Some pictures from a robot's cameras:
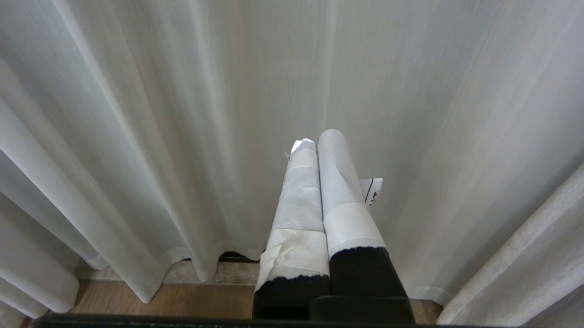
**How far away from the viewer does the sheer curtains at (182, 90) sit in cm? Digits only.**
50.6

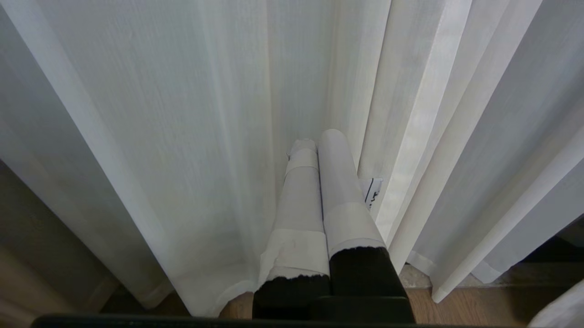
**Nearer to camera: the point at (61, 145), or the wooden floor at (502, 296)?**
point at (61, 145)

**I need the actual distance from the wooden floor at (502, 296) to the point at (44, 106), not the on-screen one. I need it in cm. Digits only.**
121.6

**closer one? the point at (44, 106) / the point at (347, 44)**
point at (347, 44)

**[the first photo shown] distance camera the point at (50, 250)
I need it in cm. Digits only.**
81.5

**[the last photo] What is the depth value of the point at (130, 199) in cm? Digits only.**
49.8

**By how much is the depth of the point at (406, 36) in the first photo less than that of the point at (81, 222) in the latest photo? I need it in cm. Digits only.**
15.6

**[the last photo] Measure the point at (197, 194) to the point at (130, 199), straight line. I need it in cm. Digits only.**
12.4

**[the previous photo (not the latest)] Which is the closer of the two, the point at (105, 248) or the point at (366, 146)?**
point at (366, 146)

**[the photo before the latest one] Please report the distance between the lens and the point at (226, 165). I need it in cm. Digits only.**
62.6

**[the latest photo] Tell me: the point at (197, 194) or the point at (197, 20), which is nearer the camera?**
point at (197, 20)

